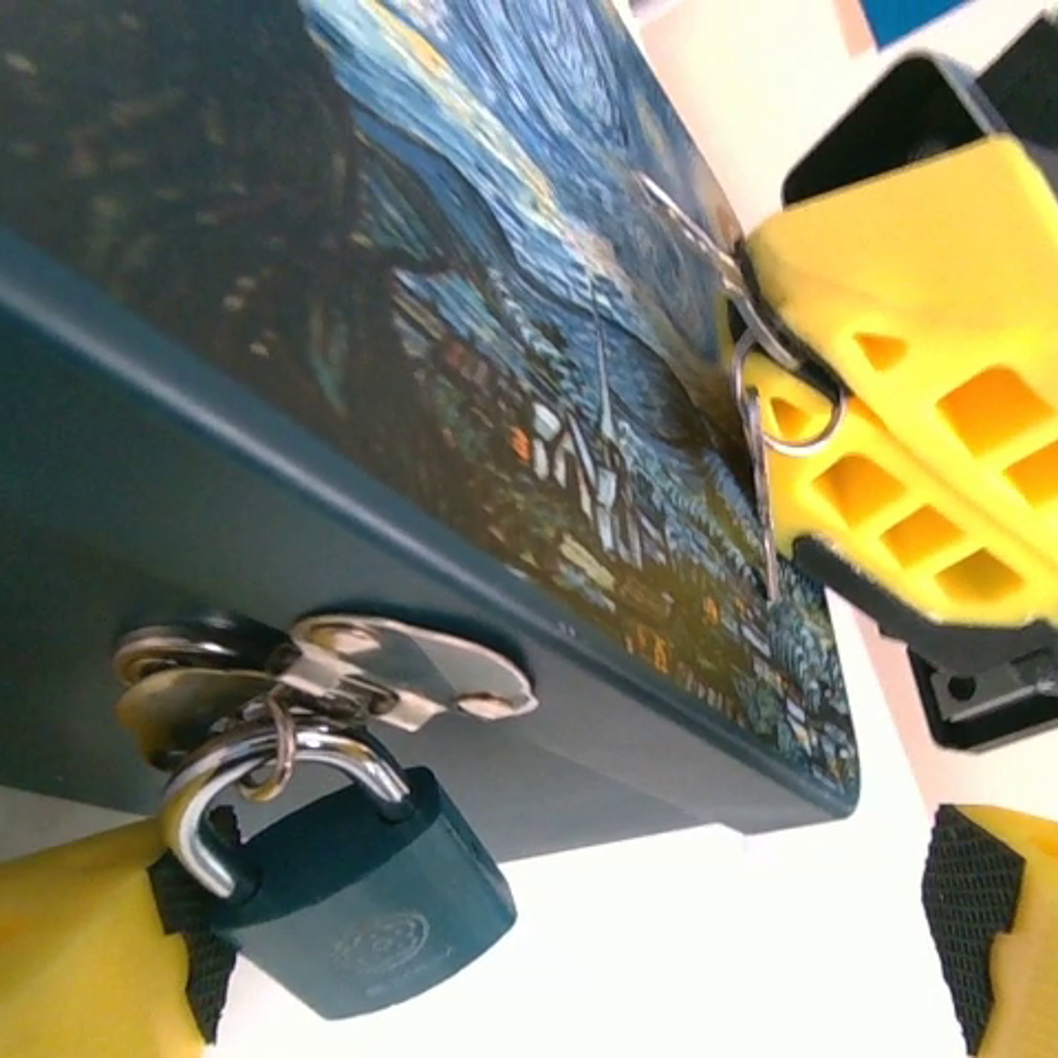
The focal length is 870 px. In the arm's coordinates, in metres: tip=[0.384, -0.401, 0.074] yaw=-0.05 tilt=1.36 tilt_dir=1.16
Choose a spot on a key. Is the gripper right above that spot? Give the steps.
Key: pixel (768, 525)
Spot straight below the gripper: (582, 850)
Offset right in the image ≈ 0.004 m
Offset up in the image ≈ 0.037 m
Image right, in the arm's axes = (cos(yaw), sin(yaw)) = (cos(-0.05), sin(-0.05)) = (0.999, -0.050)
Image up, in the arm's axes = (-sin(yaw), cos(yaw)) = (0.050, 0.999)
Move = offset right · image right + offset up · image up = 0.004 · (0.999, -0.050) + 0.037 · (0.050, 0.999) = (0.006, 0.037) m
Goal = tip + move = (0.384, -0.401) + (0.006, 0.037) = (0.390, -0.364) m
Length of the move = √(0.006² + 0.037²) = 0.037 m
Lined up (within 0.02 m)? 0.037 ≥ 0.02, so no
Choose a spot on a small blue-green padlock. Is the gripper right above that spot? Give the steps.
Small blue-green padlock: pixel (355, 880)
Spot straight below the gripper: (582, 850)
Offset right in the image ≈ -0.024 m
Offset up in the image ≈ -0.008 m
Image right, in the arm's axes = (cos(yaw), sin(yaw)) = (cos(-0.05), sin(-0.05)) = (0.999, -0.050)
Image up, in the arm's axes = (-sin(yaw), cos(yaw)) = (0.050, 0.999)
Move = offset right · image right + offset up · image up = -0.024 · (0.999, -0.050) + (-0.008) · (0.050, 0.999) = (-0.024, -0.007) m
Goal = tip + move = (0.384, -0.401) + (-0.024, -0.007) = (0.360, -0.408) m
Length of the move = √((-0.024)² + (-0.007)²) = 0.025 m
Lined up (within 0.02 m)? 0.025 ≥ 0.02, so no
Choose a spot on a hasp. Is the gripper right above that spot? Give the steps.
Hasp: pixel (380, 664)
Spot straight below the gripper: (582, 850)
Offset right in the image ≈ -0.041 m
Offset up in the image ≈ 0.000 m
Image right, in the arm's axes = (cos(yaw), sin(yaw)) = (cos(-0.05), sin(-0.05)) = (0.999, -0.050)
Image up, in the arm's axes = (-sin(yaw), cos(yaw)) = (0.050, 0.999)
Move = offset right · image right + offset up · image up = -0.041 · (0.999, -0.050) + 0.000 · (0.050, 0.999) = (-0.041, 0.002) m
Goal = tip + move = (0.384, -0.401) + (-0.041, 0.002) = (0.343, -0.399) m
Length of the move = √((-0.041)² + 0.002²) = 0.041 m
Lined up (within 0.02 m)? 0.041 ≥ 0.02, so no
